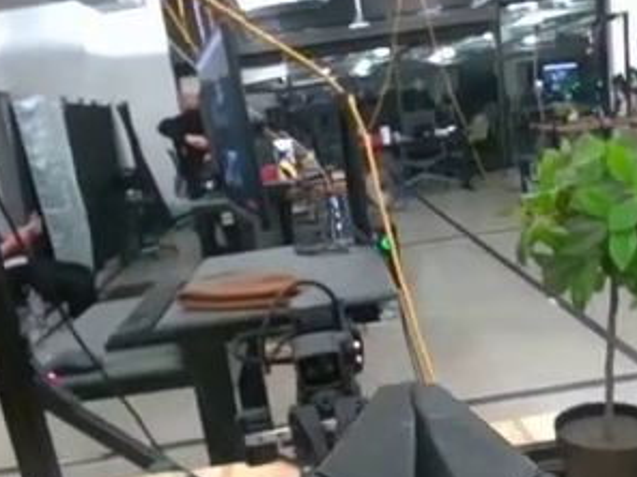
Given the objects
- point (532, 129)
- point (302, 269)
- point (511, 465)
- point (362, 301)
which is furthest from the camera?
point (532, 129)

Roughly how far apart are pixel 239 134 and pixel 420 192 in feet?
16.990

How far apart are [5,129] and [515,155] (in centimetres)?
418.5

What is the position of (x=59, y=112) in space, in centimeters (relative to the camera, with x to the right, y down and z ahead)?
(-187.8, -90.4, 521.5)

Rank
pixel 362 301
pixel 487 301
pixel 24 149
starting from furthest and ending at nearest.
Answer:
pixel 24 149 → pixel 487 301 → pixel 362 301

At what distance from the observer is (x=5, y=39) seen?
5.750 metres

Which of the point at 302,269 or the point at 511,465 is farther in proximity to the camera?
the point at 302,269

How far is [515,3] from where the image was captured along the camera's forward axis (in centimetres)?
603.3

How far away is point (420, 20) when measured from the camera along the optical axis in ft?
20.188

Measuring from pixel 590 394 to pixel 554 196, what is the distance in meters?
2.480

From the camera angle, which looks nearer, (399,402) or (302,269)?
(399,402)

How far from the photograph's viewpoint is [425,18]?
6142 millimetres

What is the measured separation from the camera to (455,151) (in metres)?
6.384

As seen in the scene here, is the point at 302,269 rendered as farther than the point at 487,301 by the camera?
No

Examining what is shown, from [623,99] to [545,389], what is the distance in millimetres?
3662

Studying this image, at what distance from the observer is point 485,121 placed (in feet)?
20.712

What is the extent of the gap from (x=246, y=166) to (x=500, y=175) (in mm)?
5192

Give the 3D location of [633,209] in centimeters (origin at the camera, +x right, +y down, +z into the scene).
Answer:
(28.0, -2.5, 61.3)

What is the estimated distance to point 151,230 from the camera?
6149 mm

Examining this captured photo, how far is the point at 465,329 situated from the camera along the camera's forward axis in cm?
388.8

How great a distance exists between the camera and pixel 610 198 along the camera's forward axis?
0.626m

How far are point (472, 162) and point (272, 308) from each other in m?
5.240

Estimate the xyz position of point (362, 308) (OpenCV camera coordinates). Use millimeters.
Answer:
(84, 133, 1307)
